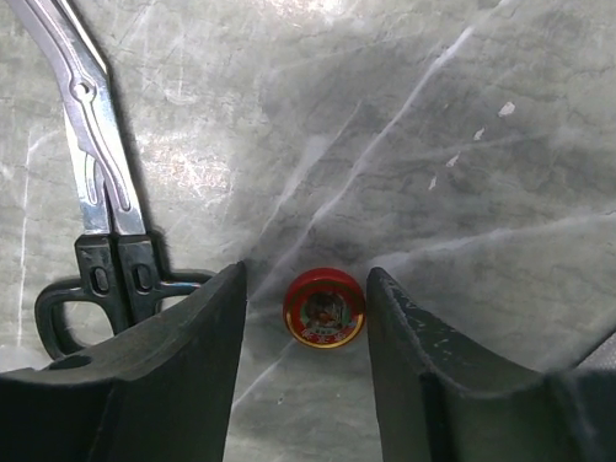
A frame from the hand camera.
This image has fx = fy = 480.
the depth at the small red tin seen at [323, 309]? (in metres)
0.151 metres
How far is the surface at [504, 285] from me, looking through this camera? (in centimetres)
15.2 centimetres
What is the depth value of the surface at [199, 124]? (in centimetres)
13.9 centimetres
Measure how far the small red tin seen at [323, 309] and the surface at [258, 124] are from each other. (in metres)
0.060 metres
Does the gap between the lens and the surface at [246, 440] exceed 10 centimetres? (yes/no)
yes
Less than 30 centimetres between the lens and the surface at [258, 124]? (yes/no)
yes
